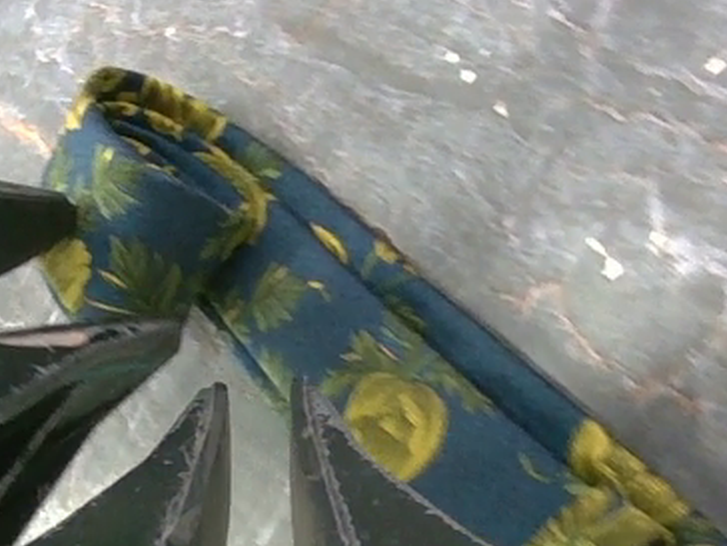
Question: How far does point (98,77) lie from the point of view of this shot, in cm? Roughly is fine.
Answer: ~23cm

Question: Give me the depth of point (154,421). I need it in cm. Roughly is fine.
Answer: ~25cm

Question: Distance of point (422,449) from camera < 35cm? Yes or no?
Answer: yes

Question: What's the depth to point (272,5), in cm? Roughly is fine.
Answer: ~26cm

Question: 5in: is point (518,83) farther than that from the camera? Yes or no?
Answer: yes

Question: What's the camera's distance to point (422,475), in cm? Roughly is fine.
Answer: ~18cm

